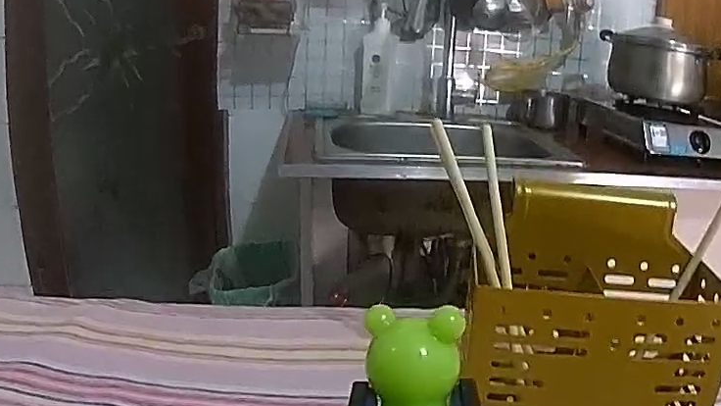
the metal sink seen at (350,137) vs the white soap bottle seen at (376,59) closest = metal sink
